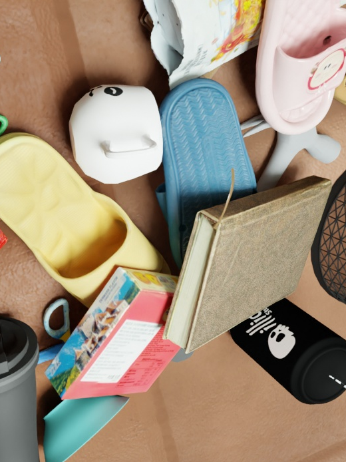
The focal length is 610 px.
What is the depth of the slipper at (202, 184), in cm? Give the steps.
Edges: (205, 78), (179, 267)
True size parallel to the image plane ≈ 19.1 cm
Apparent size = sqrt((205 - 179)^2 + (267 - 78)^2) = 191 px
Distance = focal length * true size / apparent size = 610 * 19.1 / 191 = 61.0 cm
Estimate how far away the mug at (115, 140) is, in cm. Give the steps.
Edges: (115, 85), (115, 184)
True size parallel to the image plane ≈ 8.9 cm
Apparent size = 184 - 85 = 99 px
Distance = focal length * true size / apparent size = 610 * 8.9 / 99 = 54.8 cm
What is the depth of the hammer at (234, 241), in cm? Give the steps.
Edges: (279, 133), (201, 346)
True size parallel to the image plane ≈ 25.6 cm
Apparent size = sqrt((279 - 201)^2 + (346 - 133)^2) = 227 px
Distance = focal length * true size / apparent size = 610 * 25.6 / 227 = 68.8 cm
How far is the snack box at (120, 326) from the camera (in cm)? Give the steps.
Edges: (165, 274), (78, 398)
True size parallel to the image plane ≈ 15.9 cm
Apparent size = sqrt((165 - 78)^2 + (398 - 274)^2) = 151 px
Distance = focal length * true size / apparent size = 610 * 15.9 / 151 = 64.2 cm
